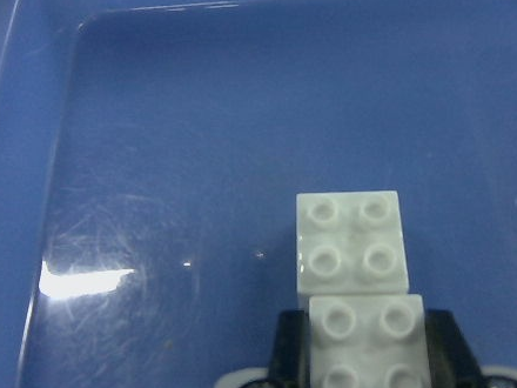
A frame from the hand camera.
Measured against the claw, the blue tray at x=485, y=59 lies right.
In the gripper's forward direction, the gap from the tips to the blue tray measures 0.08 m.
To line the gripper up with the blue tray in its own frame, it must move 0.09 m up.
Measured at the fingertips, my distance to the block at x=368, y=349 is 0.02 m.
